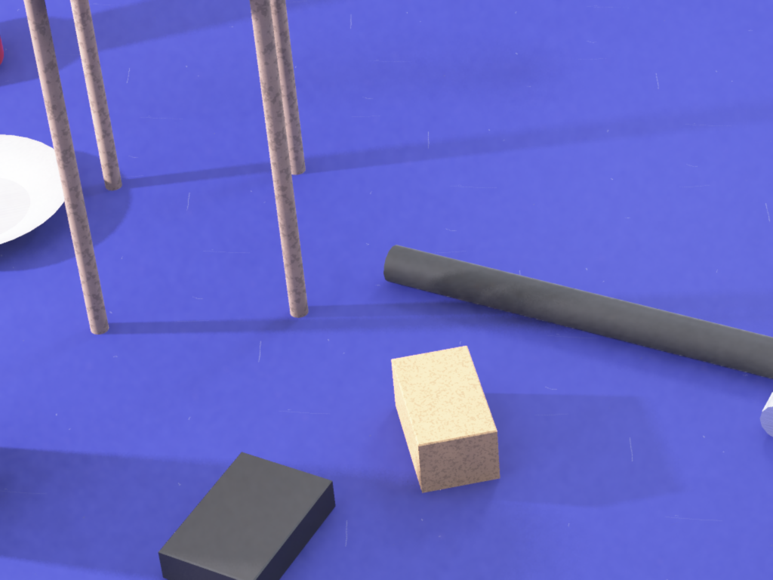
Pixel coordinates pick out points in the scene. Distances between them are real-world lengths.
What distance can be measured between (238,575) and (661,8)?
675mm

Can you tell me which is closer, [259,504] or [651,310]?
[259,504]

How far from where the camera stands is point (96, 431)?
137.4 cm

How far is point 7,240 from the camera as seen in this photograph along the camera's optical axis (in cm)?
150.6

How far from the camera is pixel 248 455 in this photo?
1313 millimetres

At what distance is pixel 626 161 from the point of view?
1558mm

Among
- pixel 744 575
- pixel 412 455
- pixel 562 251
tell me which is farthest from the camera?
pixel 562 251

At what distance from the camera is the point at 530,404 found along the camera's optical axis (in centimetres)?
136.3

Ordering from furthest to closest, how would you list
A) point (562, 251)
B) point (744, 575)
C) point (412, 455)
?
1. point (562, 251)
2. point (412, 455)
3. point (744, 575)

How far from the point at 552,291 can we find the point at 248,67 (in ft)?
1.28

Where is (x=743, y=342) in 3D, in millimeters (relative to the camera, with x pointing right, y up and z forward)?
(218, -32, 1357)

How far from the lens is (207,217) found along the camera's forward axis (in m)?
1.54

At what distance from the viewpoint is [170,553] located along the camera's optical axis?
4.111 ft

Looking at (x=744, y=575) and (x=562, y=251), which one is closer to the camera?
(x=744, y=575)

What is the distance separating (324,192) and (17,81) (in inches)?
11.58

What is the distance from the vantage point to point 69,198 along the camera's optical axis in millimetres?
1381

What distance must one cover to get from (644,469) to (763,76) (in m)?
0.43

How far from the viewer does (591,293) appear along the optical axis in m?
1.41

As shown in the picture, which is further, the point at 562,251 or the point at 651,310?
the point at 562,251

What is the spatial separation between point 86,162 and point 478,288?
1.122ft

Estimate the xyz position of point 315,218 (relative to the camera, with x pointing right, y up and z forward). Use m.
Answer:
(-0.049, 0.049, 1.532)

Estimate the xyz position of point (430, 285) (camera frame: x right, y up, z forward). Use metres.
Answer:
(0.029, 0.003, 1.442)

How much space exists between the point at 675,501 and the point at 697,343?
122mm
